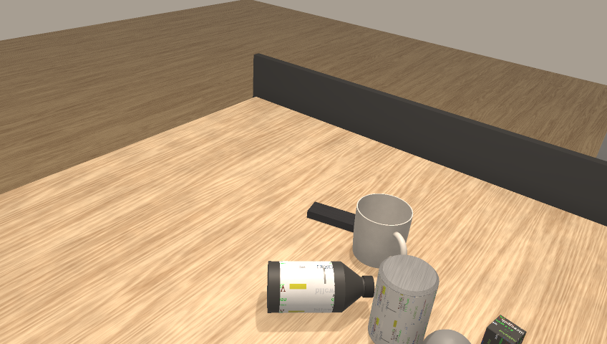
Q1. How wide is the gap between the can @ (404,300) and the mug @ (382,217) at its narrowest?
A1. 6 cm

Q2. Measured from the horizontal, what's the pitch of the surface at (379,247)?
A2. 87°

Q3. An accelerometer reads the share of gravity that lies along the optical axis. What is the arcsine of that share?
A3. 30°

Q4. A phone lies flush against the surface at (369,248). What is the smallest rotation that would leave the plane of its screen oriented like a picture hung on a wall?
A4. 3°

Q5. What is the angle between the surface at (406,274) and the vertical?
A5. 90°

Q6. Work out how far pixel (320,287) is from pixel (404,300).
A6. 12 cm

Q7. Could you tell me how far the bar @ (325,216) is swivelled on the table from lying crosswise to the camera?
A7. 25°

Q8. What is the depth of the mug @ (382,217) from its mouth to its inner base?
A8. 8 cm

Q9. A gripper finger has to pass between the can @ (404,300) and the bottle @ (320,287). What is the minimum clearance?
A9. 1 cm

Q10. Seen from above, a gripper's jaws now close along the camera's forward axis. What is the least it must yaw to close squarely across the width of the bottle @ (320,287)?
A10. 4°

